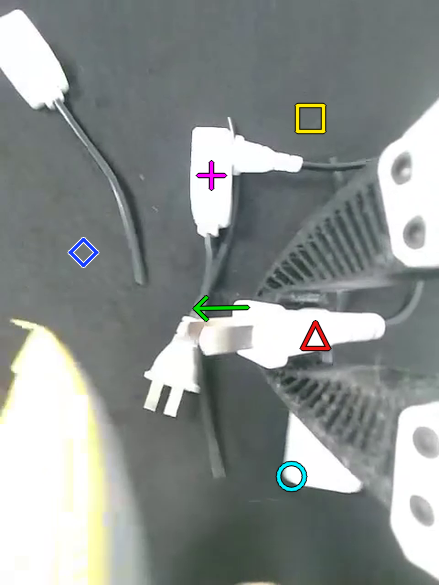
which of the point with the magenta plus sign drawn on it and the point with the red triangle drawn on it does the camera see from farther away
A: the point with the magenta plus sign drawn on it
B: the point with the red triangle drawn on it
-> A
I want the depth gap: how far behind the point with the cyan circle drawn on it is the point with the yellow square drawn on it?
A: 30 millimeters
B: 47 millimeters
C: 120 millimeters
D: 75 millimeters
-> B
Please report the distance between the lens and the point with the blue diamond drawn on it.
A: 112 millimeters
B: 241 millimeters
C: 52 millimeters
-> B
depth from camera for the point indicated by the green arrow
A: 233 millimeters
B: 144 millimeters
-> A
